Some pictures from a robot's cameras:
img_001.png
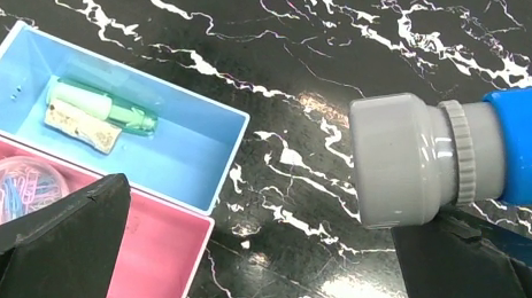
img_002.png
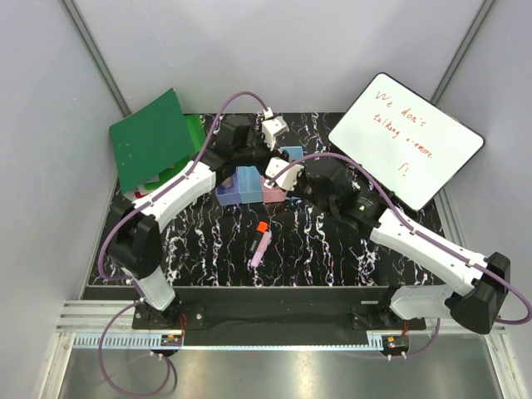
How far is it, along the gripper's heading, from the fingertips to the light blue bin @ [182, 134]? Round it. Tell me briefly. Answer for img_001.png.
15 centimeters more.
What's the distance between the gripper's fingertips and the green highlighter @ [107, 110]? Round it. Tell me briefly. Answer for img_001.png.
23 centimeters away.
